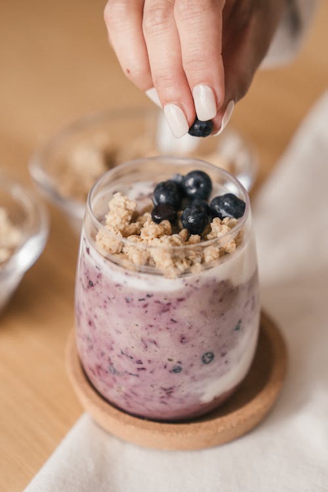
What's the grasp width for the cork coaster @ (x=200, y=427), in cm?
roughly 8.1 centimeters
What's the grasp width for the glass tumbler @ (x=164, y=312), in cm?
roughly 7.2 centimeters
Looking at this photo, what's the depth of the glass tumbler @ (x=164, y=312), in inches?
13.9 inches.
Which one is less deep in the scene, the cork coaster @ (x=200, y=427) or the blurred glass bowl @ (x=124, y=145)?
The cork coaster is in front.
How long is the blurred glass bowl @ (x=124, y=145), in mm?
130 millimeters end to end.
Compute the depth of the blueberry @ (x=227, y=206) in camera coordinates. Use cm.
Close to 37.1 centimeters.
